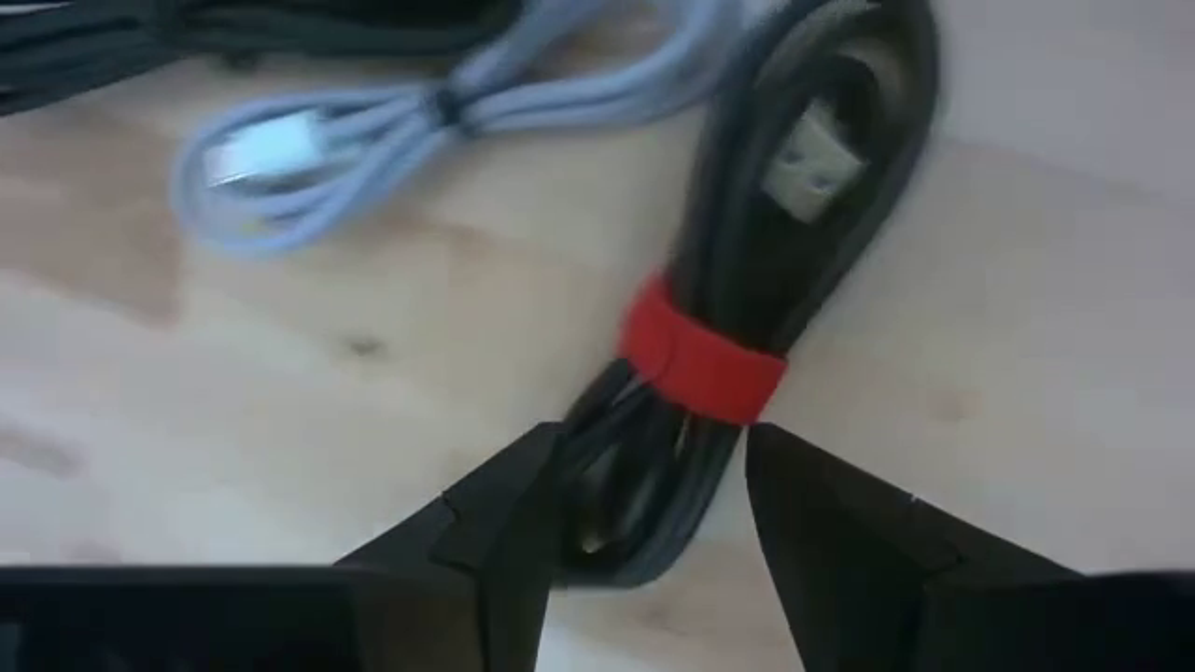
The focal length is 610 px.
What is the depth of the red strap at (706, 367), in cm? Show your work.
Actual size: about 3.1 cm
Edge pixels: (628, 311), (764, 408)
Size in the image = sqrt((764 - 628)^2 + (408 - 311)^2) = 167 px
Distance = focal length * actual size / size in the image = 610 * 3.1 / 167 = 11.3 cm
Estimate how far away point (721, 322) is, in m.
0.108
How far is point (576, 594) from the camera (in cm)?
15.3
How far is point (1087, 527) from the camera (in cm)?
12.6
